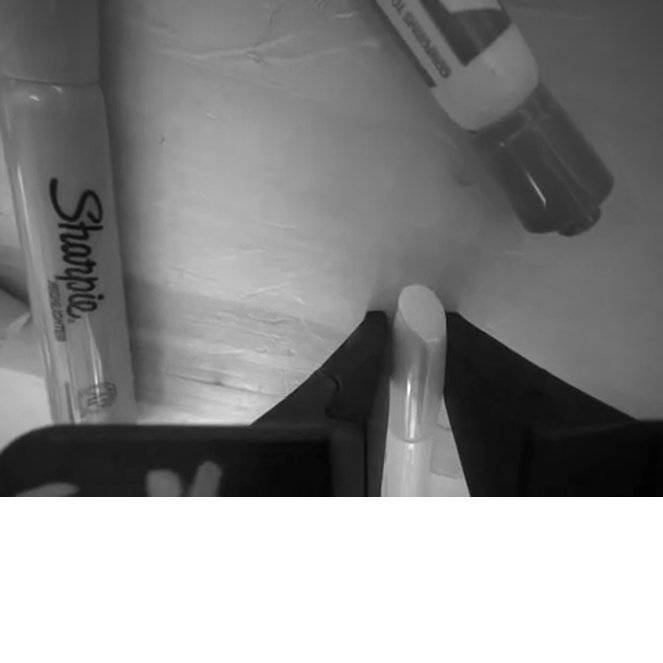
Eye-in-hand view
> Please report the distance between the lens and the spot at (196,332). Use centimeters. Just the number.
11.1
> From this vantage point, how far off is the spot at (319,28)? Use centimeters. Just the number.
8.0
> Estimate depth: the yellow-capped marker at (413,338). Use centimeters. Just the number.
9.2
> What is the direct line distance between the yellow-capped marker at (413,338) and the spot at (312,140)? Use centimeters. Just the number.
4.5
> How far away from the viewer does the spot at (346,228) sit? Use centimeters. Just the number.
9.5
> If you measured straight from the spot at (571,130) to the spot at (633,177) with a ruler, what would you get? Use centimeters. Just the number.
2.3
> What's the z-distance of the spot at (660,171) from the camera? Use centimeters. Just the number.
8.3
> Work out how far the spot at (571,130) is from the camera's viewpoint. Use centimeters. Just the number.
7.3
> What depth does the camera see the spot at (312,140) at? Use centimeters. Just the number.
8.8
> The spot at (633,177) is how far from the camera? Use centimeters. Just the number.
8.4
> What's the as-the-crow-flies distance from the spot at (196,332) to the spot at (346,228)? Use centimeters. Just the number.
4.6
